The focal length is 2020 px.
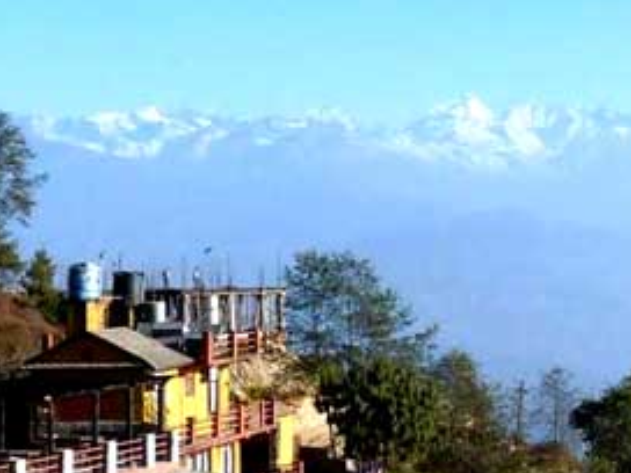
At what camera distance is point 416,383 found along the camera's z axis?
66.4 meters

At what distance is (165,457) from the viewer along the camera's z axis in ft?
153

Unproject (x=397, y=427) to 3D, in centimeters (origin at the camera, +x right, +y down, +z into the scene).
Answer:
(264, 612, 6459)

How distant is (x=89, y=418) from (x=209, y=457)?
17.9ft

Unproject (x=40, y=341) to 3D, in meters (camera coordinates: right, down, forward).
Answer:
(-10.38, 3.99, 76.98)

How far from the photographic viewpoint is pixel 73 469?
135ft

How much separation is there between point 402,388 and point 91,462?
78.0 feet

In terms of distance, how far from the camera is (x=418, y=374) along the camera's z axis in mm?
72349

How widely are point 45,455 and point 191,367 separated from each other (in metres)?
14.8

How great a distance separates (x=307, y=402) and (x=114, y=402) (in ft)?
71.5

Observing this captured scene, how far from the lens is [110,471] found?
43.1 m

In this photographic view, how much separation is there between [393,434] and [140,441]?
67.4 feet

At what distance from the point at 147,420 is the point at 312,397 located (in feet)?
67.5

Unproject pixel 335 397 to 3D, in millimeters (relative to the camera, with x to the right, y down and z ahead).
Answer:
(641, 5202, 65244)

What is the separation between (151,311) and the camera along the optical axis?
2678 inches

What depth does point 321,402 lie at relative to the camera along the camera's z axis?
65769 mm

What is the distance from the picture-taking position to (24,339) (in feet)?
251

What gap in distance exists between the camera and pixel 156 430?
4950 centimetres
